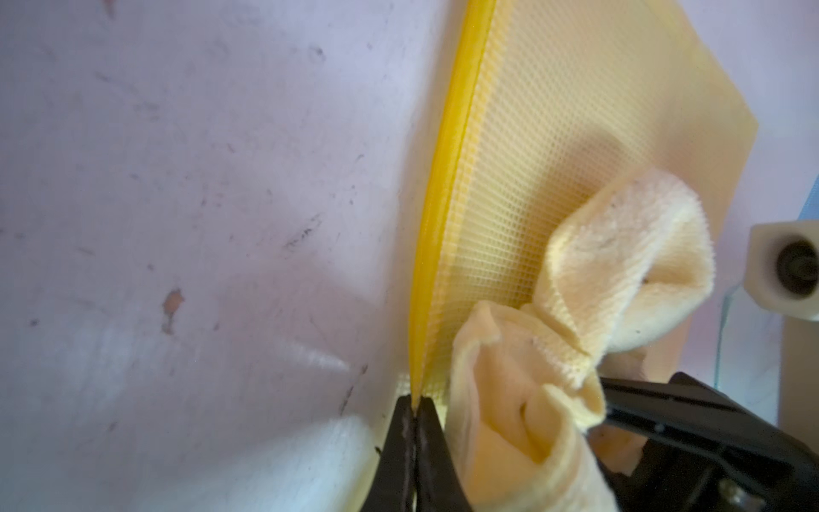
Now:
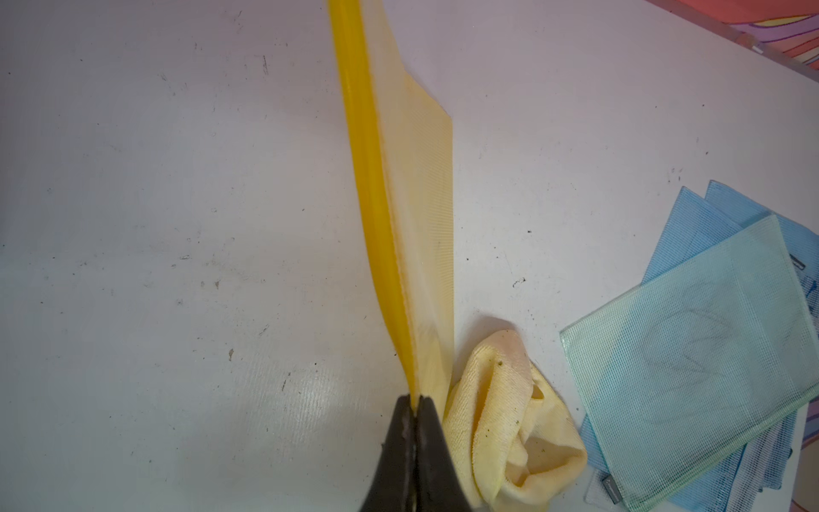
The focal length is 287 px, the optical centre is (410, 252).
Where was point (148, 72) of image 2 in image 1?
out of view
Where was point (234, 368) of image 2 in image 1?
[186, 360]
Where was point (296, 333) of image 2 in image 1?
[396, 257]
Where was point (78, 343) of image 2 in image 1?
out of view
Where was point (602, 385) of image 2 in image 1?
[733, 365]
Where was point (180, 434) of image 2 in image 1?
out of view
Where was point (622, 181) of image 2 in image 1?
out of view
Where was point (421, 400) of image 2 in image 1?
on the gripper
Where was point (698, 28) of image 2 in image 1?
out of view
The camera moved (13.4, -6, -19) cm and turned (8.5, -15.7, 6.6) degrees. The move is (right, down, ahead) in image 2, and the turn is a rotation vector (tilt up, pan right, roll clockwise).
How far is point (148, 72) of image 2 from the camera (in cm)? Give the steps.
Match in image 1: out of view, so can't triangulate
Depth by eye ≈ 25.3 cm
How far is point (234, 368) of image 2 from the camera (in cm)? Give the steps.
Match in image 1: (186, 360)
Lens distortion: small
Without the rotation = (186, 360) rotated by (-8.5, 15.7, -6.6) degrees = (296, 410)
Parallax in x = 296 - 234 = 62 px
Pixels from centre = 296 - 410 = -114 px
Depth = (focal length · move right - pixels from centre · move ahead) / parallax = (287 · 13.4 - (-114) · (-19)) / 62 = (3845.8 - 2166) / 62 = 1679.8 / 62 = 27.1 cm
